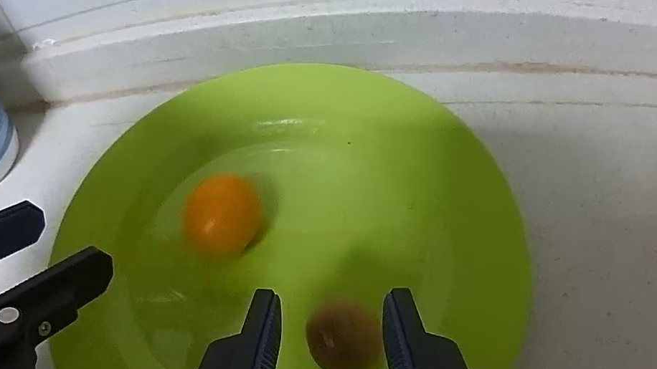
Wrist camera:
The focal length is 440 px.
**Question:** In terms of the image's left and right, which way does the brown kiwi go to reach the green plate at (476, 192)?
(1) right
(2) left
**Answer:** 1

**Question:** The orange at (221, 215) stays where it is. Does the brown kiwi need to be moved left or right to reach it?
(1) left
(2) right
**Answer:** 1

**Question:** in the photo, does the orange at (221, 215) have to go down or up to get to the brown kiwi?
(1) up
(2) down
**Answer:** 2

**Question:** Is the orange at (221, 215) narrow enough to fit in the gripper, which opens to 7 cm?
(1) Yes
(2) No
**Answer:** 1

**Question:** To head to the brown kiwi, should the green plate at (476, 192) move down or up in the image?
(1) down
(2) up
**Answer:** 1

